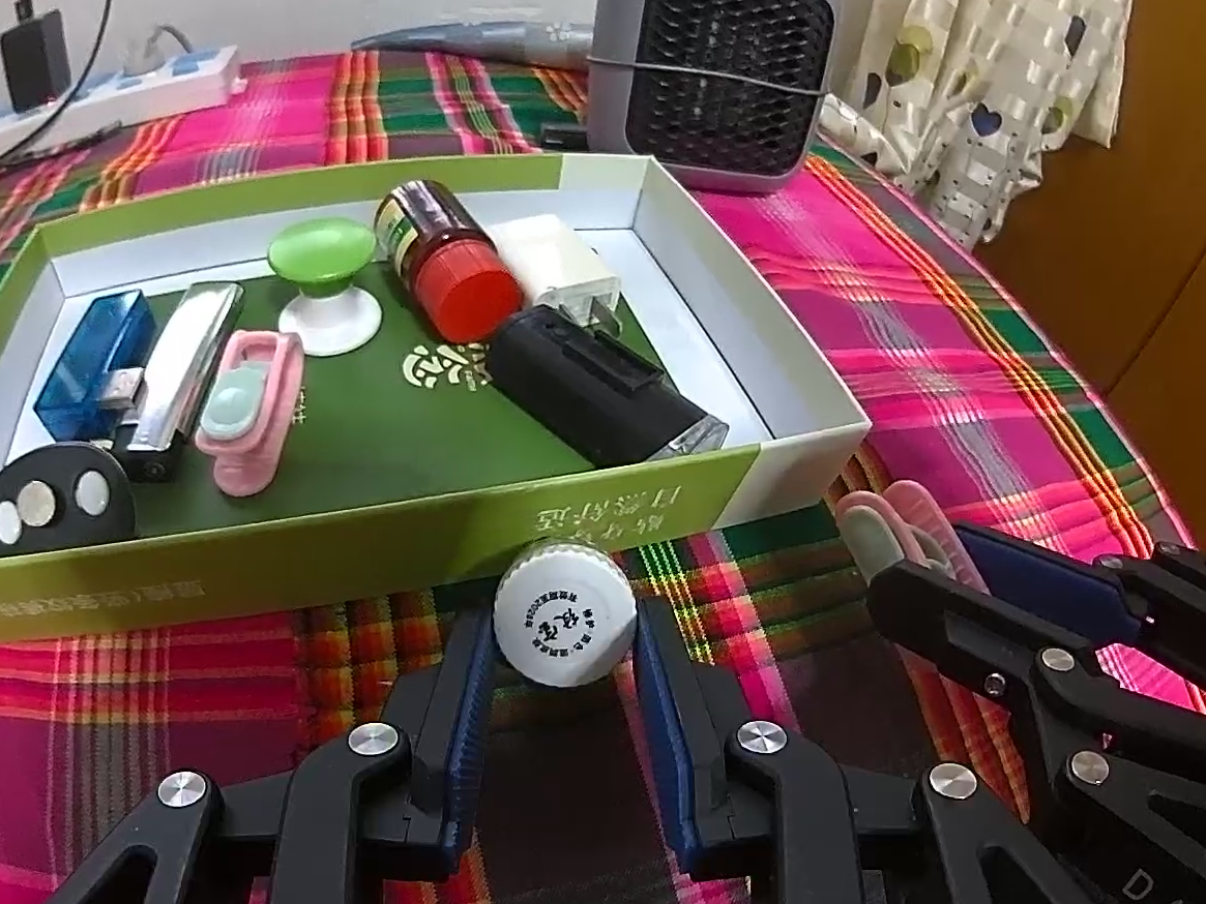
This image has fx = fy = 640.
In top-left-origin pixel coordinates, would checking whether the y of the red cap at pixel (446,257) exceeds the y of the white power strip at pixel (84,112) return true?
Answer: Yes
If I put my fingers on the left side of the white power strip at pixel (84,112), from the camera's view, are they between the white power strip at pixel (84,112) and the grey fan heater at pixel (715,60)?
Answer: No
To drag a cursor across this photo from the grey fan heater at pixel (715,60) to the red cap at pixel (446,257), which way would you move the mouse, left or right?
Answer: Left
A crop window starts centred on the image; to move it farther from the silver lighter-like bar at pixel (182,375), should it slide left or right?
Answer: Right
If tape were laid horizontally from the left edge of the picture, which would it reach using less tape, the small white bottle at pixel (563,613) or the green-topped knob at pixel (324,282)?
Answer: The green-topped knob
Which side of the small white bottle at pixel (563,613), left or right in the camera view, faces away from the white power strip at pixel (84,112)?
Answer: Right
